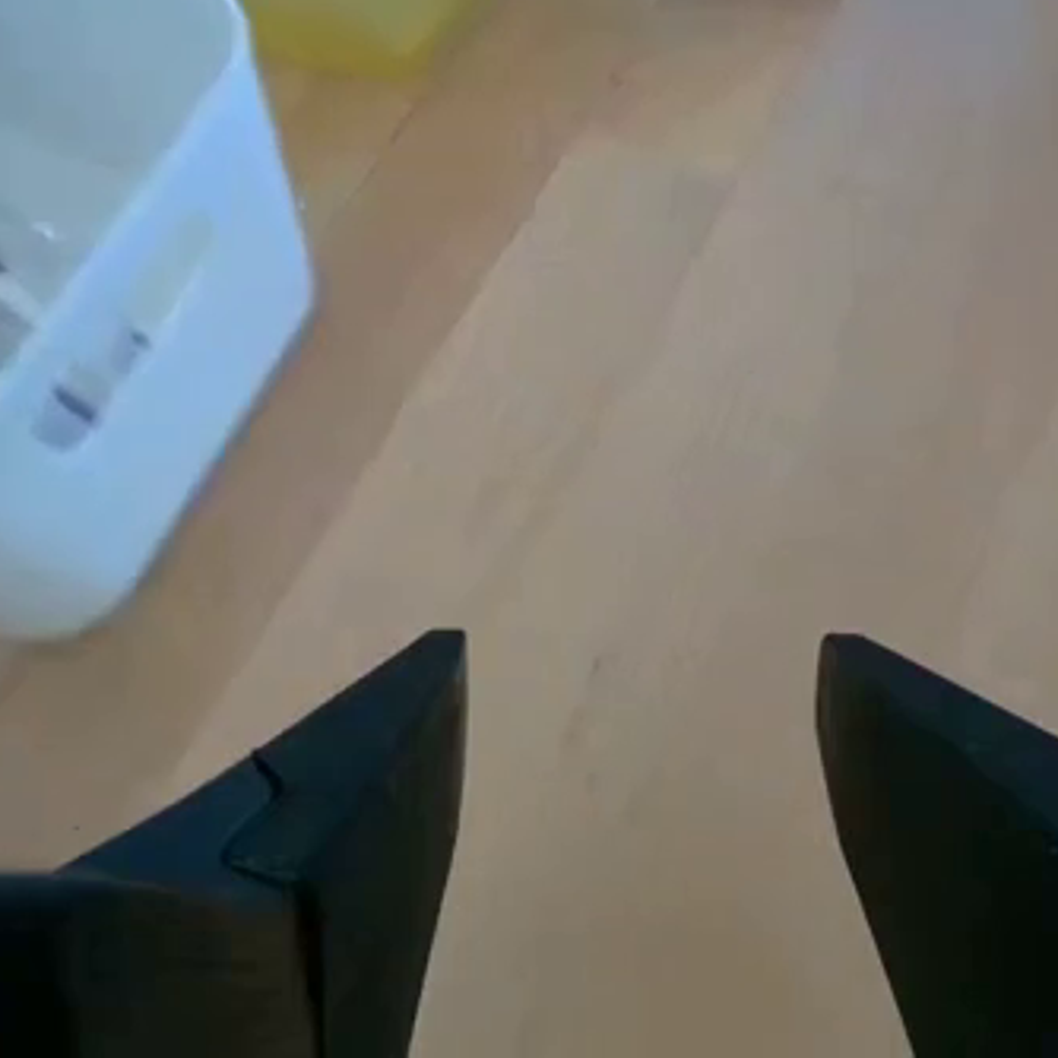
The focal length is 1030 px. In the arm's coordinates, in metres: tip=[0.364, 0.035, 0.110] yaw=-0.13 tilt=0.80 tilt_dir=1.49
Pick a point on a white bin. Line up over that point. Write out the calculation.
White bin: pixel (39, 49)
Going straight down, the gripper lands at: (621, 829)
Offset right in the picture ≈ -0.136 m
Offset up in the picture ≈ 0.175 m
Picture right, in the arm's axes = (cos(yaw), sin(yaw)) = (cos(-0.13), sin(-0.13)) = (0.992, -0.130)
Picture up, in the arm's axes = (-sin(yaw), cos(yaw)) = (0.130, 0.992)
Move = offset right × picture right + offset up × picture up = -0.136 × (0.992, -0.130) + 0.175 × (0.130, 0.992) = (-0.112, 0.191) m
Target = tip + move = (0.364, 0.035) + (-0.112, 0.191) = (0.252, 0.226) m
Distance to move = √((-0.112)² + 0.191²) = 0.221 m
Lined up before the move (within 0.02 m)? 0.221 ≥ 0.02, so no
